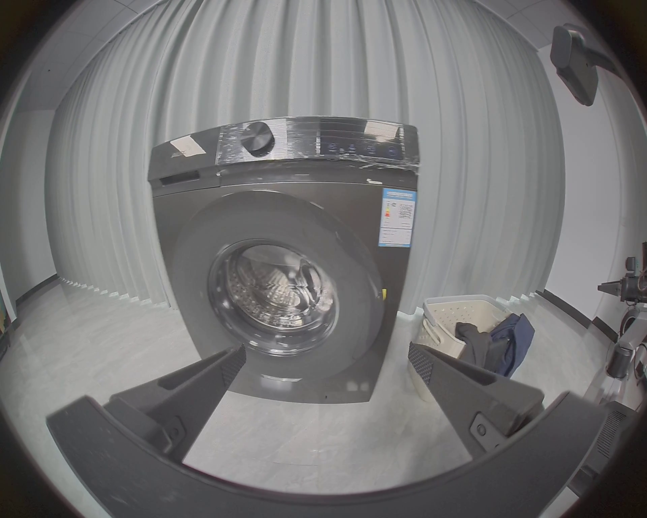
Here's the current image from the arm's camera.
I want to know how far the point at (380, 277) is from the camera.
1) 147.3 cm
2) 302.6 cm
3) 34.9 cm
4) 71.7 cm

3) 34.9 cm

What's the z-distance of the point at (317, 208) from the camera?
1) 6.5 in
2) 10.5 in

2) 10.5 in

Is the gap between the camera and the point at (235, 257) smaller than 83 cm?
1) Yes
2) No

1) Yes

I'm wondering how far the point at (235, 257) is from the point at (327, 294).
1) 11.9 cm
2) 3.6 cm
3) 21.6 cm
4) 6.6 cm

3) 21.6 cm

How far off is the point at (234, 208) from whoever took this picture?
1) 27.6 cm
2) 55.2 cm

1) 27.6 cm

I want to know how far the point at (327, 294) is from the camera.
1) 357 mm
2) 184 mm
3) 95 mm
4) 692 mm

1) 357 mm

